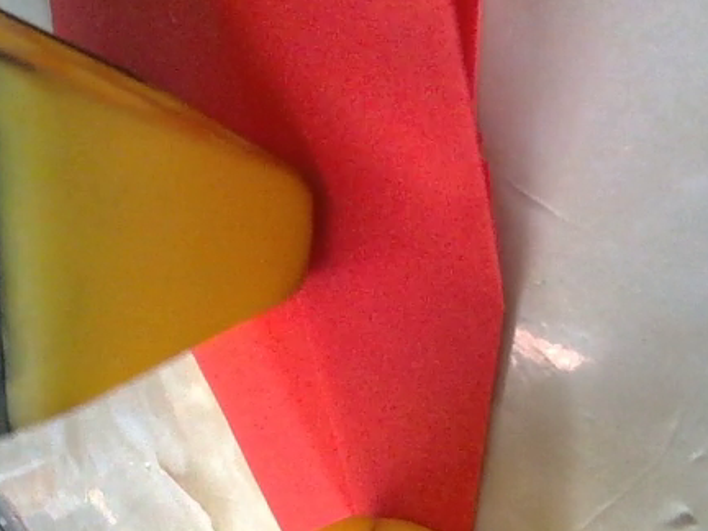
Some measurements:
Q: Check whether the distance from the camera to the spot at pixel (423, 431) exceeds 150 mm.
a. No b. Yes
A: a
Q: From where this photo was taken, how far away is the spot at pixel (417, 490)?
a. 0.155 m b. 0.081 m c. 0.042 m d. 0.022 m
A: b
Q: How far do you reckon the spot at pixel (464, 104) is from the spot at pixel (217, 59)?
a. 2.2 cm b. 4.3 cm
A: b
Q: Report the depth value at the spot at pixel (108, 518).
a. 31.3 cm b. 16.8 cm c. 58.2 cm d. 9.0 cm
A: b
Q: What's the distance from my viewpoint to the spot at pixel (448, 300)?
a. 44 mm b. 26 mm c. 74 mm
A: c
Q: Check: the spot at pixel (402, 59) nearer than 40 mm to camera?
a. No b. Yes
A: a
